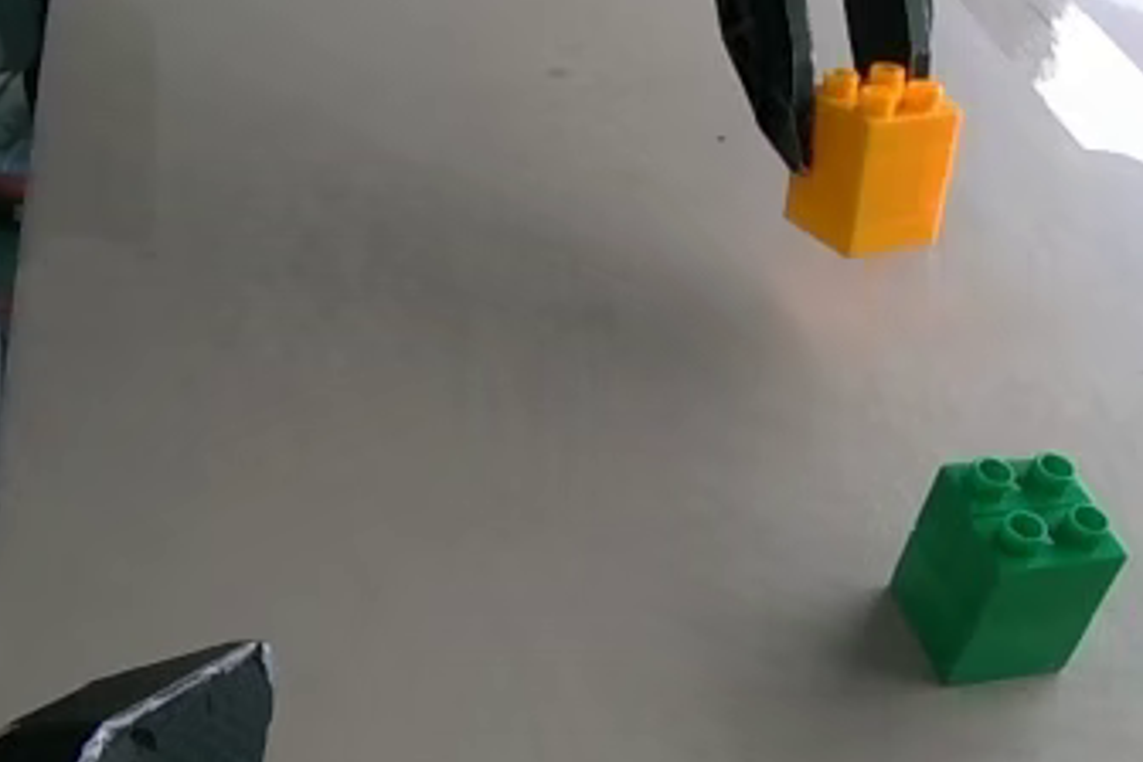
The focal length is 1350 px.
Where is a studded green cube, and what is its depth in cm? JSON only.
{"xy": [1012, 556], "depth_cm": 26.2}
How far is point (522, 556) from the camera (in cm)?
28.8
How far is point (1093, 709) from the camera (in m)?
0.282
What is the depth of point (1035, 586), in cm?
26.6
